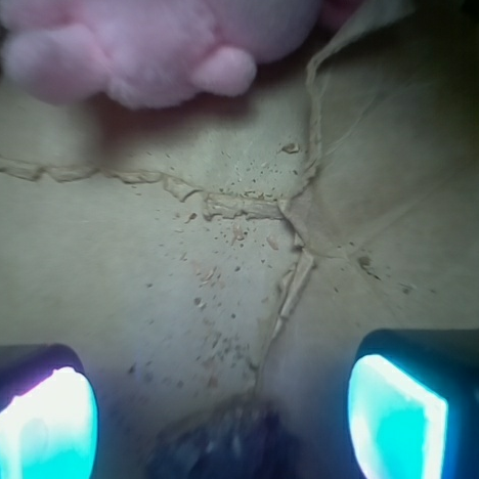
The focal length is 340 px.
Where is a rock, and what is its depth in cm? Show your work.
Location: (224, 456)
Opposite edges: (157, 440), (296, 440)
Size in pixels = 296 - 157 = 139 px
Actual size ≈ 3.7 cm
Distance from the camera = focal length · actual size / size in pixels = 340 · 3.7 / 139 = 9.1 cm
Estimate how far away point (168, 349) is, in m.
0.09
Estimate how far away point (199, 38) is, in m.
0.07
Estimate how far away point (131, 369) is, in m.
0.09
